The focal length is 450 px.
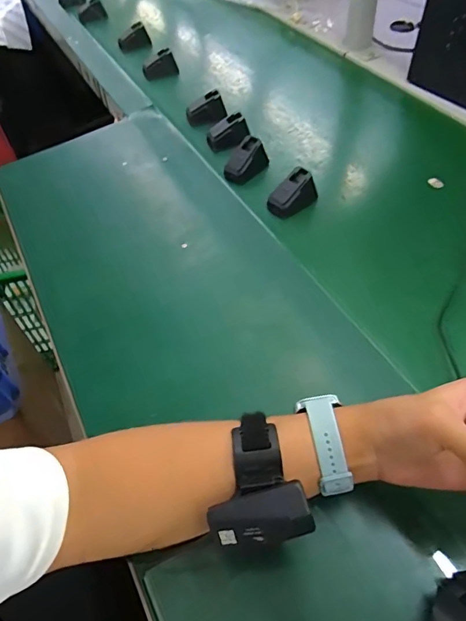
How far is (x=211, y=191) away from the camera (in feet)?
1.990

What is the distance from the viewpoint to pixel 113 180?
0.688 meters

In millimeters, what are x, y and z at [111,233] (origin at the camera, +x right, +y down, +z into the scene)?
(-168, -106, 617)

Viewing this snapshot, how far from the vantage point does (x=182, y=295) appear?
0.506 metres

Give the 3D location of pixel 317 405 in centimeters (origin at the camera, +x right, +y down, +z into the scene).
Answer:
(6.8, 7.6, 35.7)

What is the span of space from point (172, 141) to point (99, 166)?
12.5 cm

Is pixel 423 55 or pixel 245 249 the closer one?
pixel 245 249

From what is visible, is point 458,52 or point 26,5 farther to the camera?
point 26,5

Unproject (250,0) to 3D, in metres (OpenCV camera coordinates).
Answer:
(0.041, -0.741, 1.064)

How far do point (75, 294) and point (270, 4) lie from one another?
903 mm

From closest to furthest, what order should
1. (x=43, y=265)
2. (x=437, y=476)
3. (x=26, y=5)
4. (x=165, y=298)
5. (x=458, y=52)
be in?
(x=437, y=476)
(x=165, y=298)
(x=43, y=265)
(x=458, y=52)
(x=26, y=5)

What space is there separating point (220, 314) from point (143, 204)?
0.236 metres

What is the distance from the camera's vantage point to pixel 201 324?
50.1cm

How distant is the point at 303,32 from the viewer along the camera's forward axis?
0.982 metres

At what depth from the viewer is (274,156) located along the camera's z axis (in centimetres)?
69.0

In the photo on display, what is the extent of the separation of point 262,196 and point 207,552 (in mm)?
461

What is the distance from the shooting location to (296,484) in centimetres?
31.0

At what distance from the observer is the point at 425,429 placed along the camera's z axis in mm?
291

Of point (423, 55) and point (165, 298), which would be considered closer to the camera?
point (165, 298)

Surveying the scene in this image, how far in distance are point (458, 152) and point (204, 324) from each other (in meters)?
0.645

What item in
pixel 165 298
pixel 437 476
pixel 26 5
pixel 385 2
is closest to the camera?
pixel 437 476

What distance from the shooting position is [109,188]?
26.67 inches

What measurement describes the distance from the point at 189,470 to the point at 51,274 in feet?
1.160
